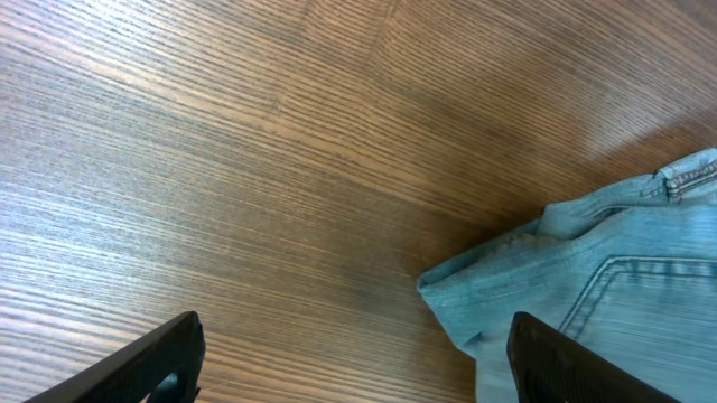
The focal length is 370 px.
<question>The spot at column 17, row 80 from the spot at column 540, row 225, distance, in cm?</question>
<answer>Approx. 28.7 centimetres.</answer>
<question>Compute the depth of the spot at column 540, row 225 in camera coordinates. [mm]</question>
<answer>Approx. 230 millimetres.</answer>
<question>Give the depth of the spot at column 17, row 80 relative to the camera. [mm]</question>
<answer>Approx. 164 millimetres.</answer>
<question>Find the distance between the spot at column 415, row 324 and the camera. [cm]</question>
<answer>Approx. 24.4 centimetres.</answer>
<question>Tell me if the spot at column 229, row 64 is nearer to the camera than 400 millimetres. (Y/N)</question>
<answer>Y.</answer>
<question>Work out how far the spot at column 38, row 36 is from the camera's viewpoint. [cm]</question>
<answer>Approx. 16.0 centimetres.</answer>
